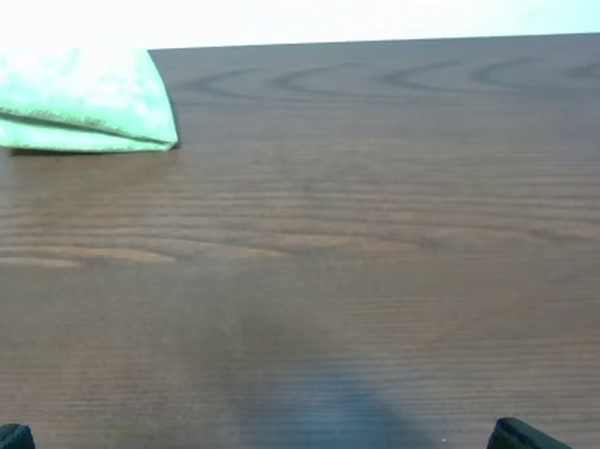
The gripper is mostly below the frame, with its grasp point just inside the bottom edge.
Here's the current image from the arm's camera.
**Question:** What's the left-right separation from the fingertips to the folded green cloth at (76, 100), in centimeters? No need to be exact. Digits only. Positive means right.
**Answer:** -14

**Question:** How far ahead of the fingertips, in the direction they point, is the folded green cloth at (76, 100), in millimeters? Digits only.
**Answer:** 327

